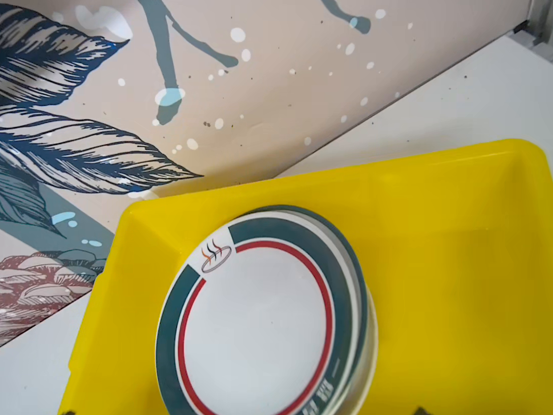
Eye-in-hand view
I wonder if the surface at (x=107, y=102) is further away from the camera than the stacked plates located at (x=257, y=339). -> Yes.
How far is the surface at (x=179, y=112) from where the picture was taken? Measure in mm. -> 364
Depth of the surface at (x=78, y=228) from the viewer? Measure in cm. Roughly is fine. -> 41
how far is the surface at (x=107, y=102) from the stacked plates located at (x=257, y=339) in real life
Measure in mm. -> 257
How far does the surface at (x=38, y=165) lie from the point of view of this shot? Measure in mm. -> 344
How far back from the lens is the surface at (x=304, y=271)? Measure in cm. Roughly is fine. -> 28
